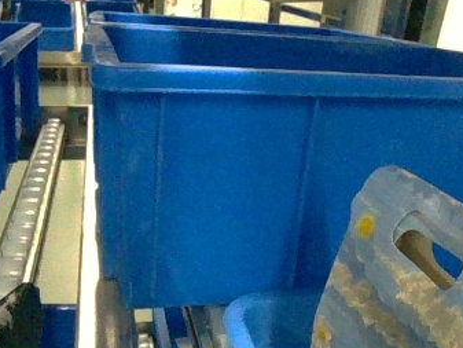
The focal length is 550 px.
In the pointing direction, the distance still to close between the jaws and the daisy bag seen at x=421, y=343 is 8.9 centimeters.
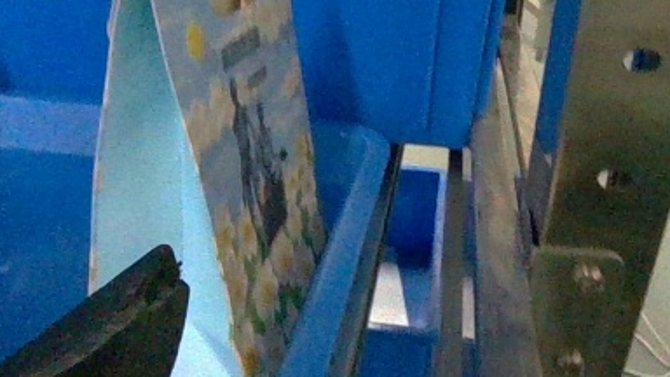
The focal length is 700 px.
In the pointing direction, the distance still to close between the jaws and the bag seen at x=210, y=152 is 9.8 centimeters.
